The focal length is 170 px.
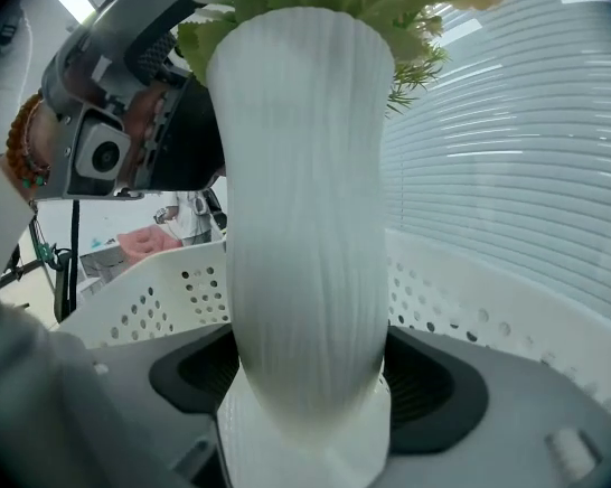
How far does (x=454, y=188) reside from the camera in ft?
0.96

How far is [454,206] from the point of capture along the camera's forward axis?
0.988ft

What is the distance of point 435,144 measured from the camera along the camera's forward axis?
306 millimetres

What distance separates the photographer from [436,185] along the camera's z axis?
1.094 ft

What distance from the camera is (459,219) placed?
29.7 cm
